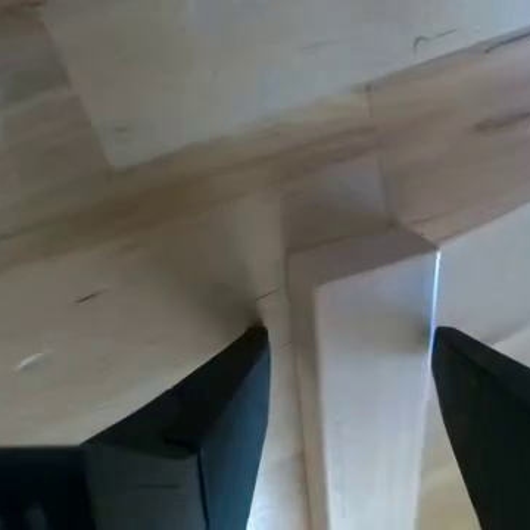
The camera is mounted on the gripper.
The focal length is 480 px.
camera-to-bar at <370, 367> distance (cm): 10
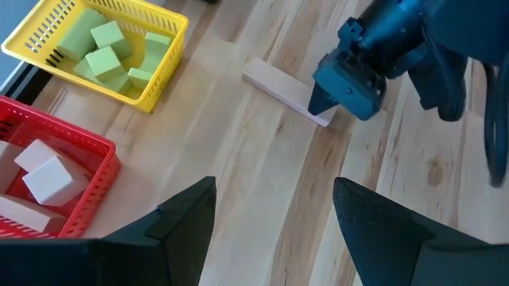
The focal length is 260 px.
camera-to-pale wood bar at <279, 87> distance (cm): 31
